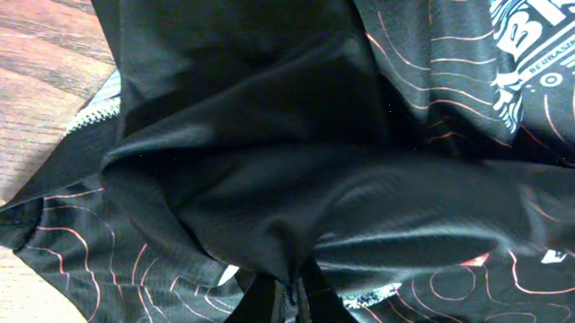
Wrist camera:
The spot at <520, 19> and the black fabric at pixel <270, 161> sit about 12.0 centimeters from each other.
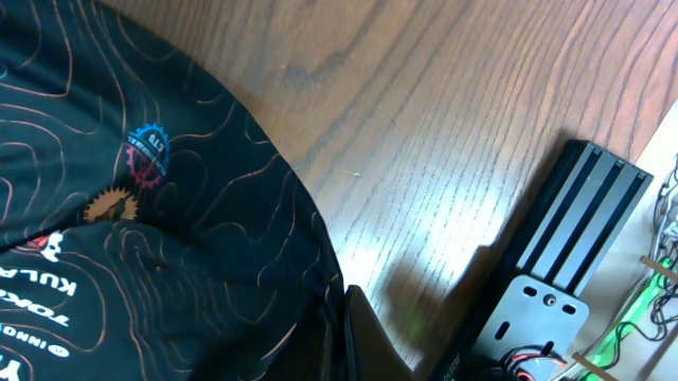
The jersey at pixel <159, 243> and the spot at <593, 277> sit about 33.5 centimeters from each other.
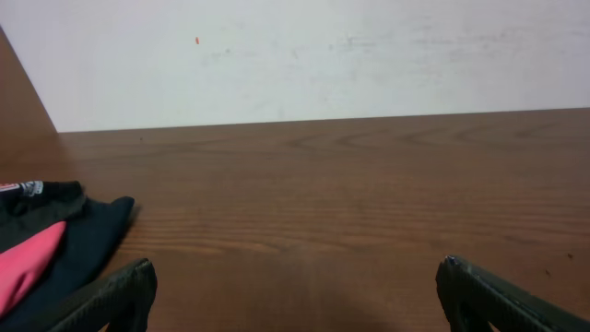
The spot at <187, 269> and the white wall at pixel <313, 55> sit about 42.5 centimeters from each other.
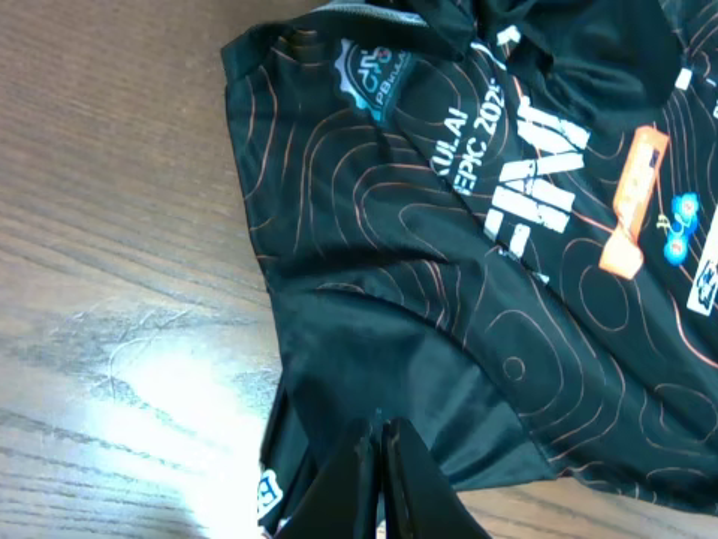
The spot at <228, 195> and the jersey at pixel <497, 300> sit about 16.2 centimeters from each other.
